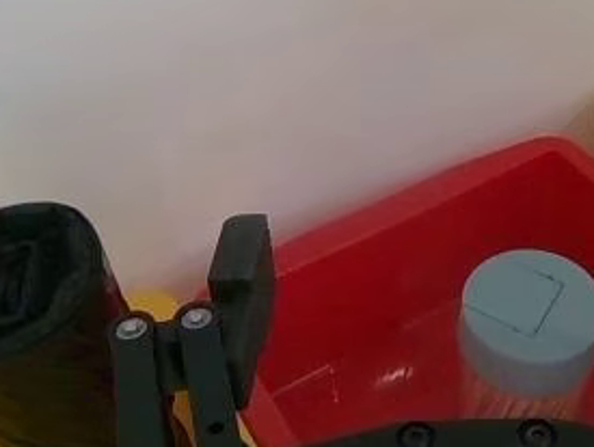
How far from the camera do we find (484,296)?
292 mm

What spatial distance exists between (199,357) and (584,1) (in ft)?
0.899

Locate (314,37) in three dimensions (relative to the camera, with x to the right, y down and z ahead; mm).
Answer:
(6, -66, 299)

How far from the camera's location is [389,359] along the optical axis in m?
0.376

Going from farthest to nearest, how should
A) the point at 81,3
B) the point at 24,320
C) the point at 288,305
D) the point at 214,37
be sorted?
the point at 288,305
the point at 214,37
the point at 81,3
the point at 24,320

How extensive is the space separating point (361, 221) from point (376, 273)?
2.4cm

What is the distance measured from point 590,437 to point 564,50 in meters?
0.288

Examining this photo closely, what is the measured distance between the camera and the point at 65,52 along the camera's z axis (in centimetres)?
25.9

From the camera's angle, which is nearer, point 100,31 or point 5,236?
point 5,236

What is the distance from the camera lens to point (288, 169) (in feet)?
1.075

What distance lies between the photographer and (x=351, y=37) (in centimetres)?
30.7

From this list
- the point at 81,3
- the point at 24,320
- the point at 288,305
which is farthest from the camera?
the point at 288,305

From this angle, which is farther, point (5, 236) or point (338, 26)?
point (338, 26)

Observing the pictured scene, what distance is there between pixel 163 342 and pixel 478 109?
0.238m

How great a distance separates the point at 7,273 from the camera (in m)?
0.209

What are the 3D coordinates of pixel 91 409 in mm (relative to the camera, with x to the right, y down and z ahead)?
(-47, 43, 213)

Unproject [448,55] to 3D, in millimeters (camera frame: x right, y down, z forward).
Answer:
(61, -68, 336)

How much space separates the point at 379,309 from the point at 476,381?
82 mm

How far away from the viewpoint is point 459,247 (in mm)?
374

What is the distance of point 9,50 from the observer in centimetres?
25.1

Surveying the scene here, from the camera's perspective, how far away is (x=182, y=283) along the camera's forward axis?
1.084 feet

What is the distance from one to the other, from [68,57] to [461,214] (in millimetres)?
177

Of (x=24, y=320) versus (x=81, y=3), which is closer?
(x=24, y=320)
